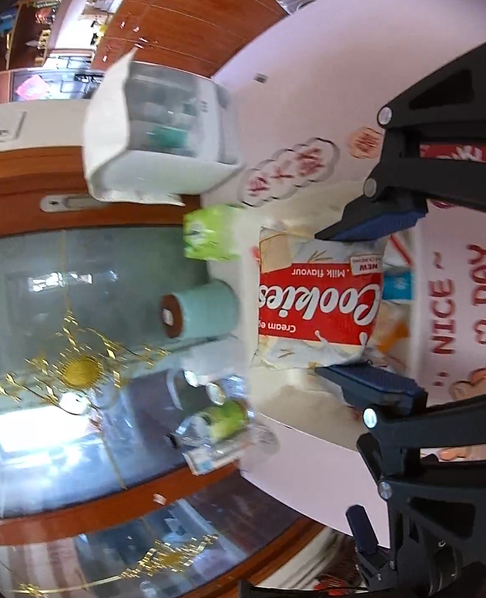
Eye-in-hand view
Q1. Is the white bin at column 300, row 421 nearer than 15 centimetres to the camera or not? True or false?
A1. False.

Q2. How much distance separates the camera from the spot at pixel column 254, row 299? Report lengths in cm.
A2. 38.8

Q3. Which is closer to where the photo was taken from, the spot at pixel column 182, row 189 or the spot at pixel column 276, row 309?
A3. spot at pixel column 276, row 309

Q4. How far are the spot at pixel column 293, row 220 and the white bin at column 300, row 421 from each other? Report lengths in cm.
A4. 31.0

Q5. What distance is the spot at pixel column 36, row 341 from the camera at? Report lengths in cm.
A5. 37.5

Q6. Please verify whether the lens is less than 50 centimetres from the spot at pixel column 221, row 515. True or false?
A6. False.

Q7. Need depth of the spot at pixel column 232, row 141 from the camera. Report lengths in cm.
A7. 44.4

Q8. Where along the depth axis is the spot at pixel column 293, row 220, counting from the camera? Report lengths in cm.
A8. 38.8

